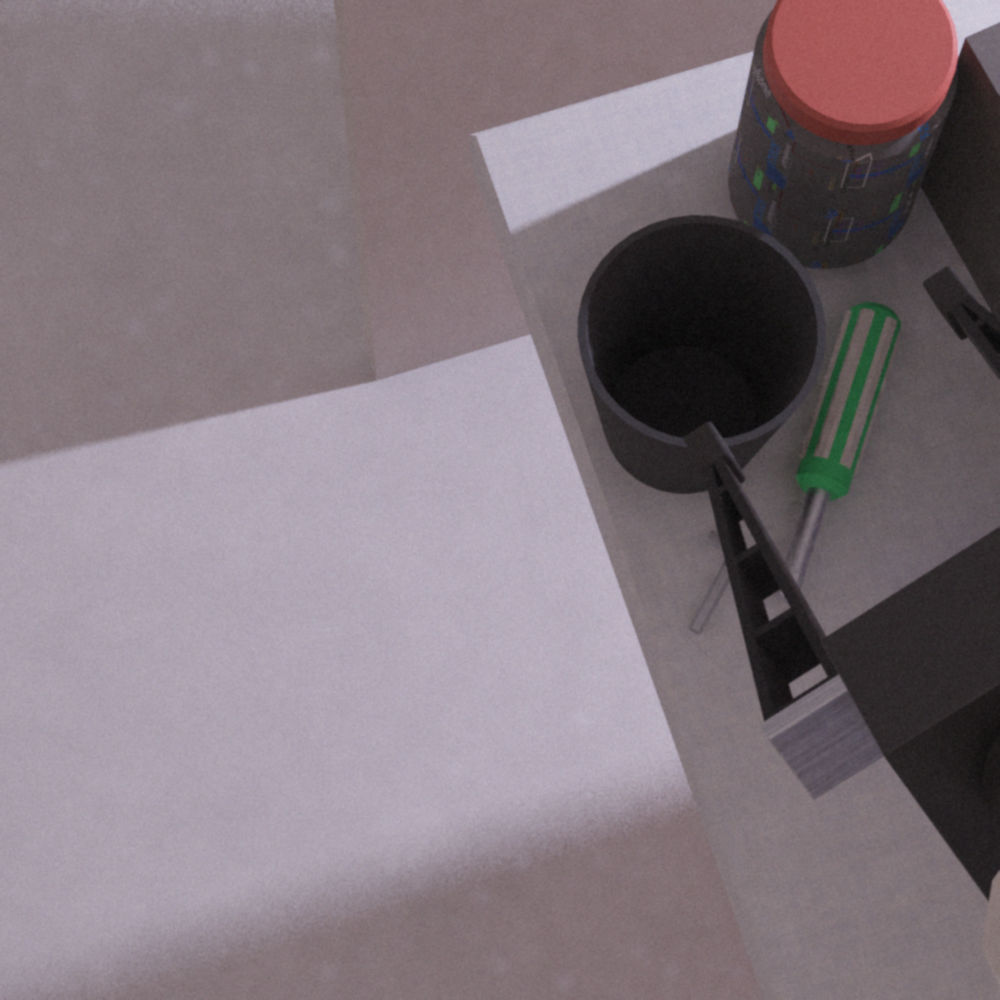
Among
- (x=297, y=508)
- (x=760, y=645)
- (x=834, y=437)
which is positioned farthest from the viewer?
(x=297, y=508)

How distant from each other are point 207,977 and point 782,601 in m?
0.764

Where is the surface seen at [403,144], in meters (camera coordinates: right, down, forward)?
(-0.051, -0.189, 1.517)

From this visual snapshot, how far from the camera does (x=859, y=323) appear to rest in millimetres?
1080

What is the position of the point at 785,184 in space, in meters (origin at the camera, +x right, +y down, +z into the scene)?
(0.104, -0.115, 1.043)

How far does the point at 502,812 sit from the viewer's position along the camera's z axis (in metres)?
1.764

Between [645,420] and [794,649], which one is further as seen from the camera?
[645,420]

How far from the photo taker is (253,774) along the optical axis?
1769 millimetres

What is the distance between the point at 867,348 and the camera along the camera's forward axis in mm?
1077

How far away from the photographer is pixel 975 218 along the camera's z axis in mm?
1076

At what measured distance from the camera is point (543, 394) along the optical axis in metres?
1.846

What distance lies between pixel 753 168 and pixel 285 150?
34.51 inches

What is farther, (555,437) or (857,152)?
(555,437)

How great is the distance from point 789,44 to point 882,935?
1.052ft

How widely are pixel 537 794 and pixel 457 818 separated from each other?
0.052 meters

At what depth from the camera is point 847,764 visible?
639mm

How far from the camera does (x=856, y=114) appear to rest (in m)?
0.989
